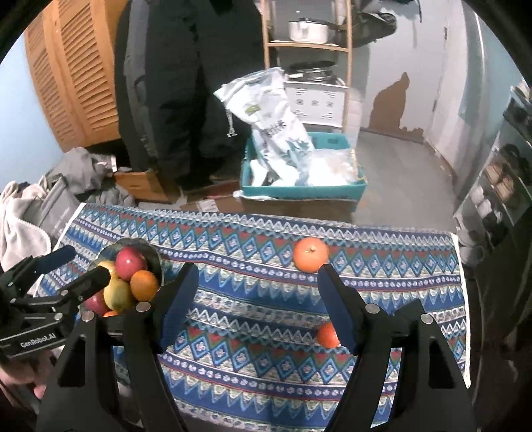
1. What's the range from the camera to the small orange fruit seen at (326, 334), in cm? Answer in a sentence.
The small orange fruit seen at (326, 334) appears at a camera distance of 26.0 cm.
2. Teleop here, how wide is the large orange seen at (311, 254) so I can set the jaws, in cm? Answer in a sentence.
The large orange seen at (311, 254) measures 6.3 cm across.
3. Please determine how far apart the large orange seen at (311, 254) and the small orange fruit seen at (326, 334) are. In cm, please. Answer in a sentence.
The distance separating the large orange seen at (311, 254) and the small orange fruit seen at (326, 334) is roughly 13.6 cm.
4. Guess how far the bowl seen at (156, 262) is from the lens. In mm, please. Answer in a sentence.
The bowl seen at (156, 262) sits 373 mm from the camera.
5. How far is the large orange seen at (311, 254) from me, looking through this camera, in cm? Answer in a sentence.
From the lens, the large orange seen at (311, 254) is about 33.2 cm away.
